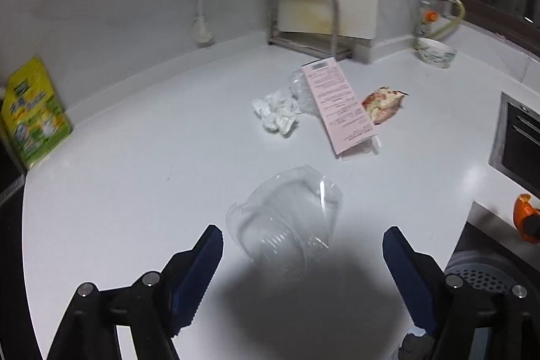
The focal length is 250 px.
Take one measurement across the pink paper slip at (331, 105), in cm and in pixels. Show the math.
Real span ≈ 5.3 cm
Opposite edges: (319, 110), (355, 96)
Apparent span = √((355 − 319)² + (110 − 96)²) = 39 px
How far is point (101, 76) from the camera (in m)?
0.36
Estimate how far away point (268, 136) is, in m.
0.33
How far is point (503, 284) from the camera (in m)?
0.26
